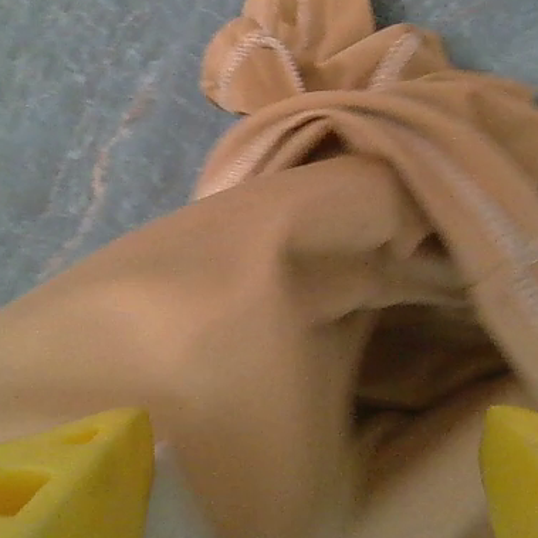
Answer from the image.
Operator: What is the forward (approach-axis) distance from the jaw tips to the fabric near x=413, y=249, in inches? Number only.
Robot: 2.5
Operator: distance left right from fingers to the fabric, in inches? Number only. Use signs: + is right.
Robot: +1.0
